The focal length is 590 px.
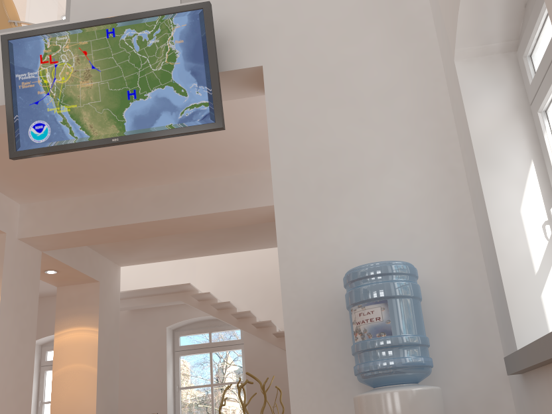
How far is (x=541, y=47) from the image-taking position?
10.5ft

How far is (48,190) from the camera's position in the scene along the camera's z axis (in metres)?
6.31

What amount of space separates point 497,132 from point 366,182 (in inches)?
30.3

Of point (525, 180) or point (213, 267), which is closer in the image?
point (525, 180)

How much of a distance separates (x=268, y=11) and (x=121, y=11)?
105 centimetres

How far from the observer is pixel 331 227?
335 centimetres

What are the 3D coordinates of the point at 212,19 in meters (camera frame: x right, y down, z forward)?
(-0.40, -1.18, 3.73)

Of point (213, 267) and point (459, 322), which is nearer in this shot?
point (459, 322)

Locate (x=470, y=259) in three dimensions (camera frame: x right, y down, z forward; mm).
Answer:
(1057, 287, 3164)

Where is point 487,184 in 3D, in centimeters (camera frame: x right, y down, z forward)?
(109, -11, 298)

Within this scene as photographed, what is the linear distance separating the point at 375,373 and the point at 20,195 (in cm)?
498

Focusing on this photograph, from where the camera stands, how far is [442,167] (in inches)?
133

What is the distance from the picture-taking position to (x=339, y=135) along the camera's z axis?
3553 millimetres

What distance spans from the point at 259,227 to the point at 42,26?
425 centimetres

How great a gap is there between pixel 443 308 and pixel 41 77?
2844mm

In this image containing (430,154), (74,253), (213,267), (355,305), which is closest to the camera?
(355,305)

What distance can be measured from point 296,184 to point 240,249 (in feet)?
17.6

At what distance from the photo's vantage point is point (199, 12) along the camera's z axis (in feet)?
12.2

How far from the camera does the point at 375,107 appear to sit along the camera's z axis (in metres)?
3.58

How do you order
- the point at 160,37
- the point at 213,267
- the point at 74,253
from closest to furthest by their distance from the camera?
the point at 160,37 < the point at 74,253 < the point at 213,267

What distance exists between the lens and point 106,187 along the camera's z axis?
6358mm

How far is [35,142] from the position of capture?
12.4ft

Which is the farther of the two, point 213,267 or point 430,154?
point 213,267
